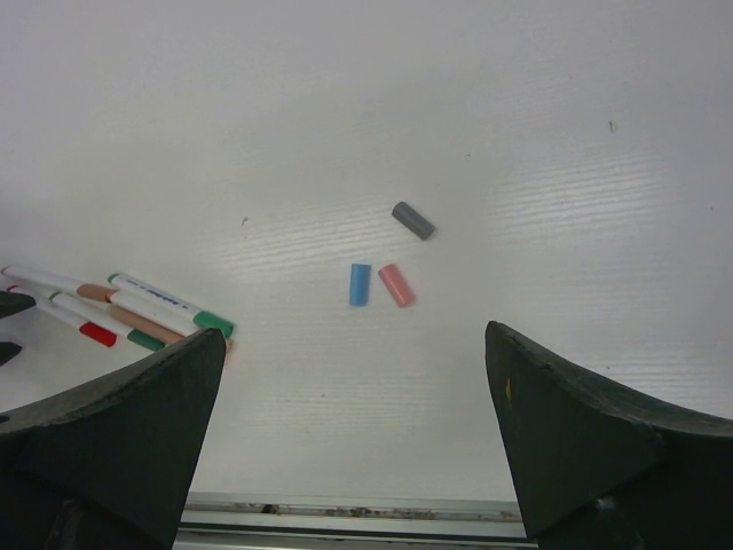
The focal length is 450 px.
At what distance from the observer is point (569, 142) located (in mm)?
297

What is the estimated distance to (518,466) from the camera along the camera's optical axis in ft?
0.383

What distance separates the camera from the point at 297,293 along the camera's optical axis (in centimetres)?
34.8

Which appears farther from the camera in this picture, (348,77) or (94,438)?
(348,77)

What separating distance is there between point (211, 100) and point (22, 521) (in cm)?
35.8

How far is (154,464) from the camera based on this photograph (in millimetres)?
102

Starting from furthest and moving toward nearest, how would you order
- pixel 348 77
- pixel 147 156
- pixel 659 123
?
pixel 147 156 → pixel 348 77 → pixel 659 123

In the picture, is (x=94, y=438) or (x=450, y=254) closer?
(x=94, y=438)

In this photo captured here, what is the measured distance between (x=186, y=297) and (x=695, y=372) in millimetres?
370

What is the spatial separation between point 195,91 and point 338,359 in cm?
24.8

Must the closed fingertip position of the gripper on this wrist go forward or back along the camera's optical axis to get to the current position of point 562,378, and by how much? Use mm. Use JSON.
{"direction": "back", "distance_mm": 55}

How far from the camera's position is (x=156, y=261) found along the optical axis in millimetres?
380

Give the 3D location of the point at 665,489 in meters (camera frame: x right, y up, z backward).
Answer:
(0.039, -0.028, -0.059)

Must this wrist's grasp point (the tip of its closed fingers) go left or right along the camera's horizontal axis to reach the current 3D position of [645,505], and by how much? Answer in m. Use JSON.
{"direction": "right", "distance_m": 0.045}

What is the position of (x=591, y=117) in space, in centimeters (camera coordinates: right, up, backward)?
(14.6, 10.5, -29.4)

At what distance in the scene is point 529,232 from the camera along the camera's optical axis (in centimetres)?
30.4

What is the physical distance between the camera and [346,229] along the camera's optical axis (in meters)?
0.337

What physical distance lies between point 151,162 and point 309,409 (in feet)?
0.804

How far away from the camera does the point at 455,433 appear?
31.8 cm

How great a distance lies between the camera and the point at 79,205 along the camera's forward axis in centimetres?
40.1

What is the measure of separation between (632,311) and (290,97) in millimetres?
287

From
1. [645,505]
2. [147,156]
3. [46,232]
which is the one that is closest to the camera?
[645,505]

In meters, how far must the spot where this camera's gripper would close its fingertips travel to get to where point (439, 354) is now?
0.183

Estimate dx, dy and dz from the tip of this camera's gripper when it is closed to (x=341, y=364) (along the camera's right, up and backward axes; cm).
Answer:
(-1.5, -4.6, -19.0)

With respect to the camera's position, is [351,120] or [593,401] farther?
[351,120]

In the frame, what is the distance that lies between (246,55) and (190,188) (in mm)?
115

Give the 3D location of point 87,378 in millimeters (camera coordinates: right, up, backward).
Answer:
(-251, -90, -400)
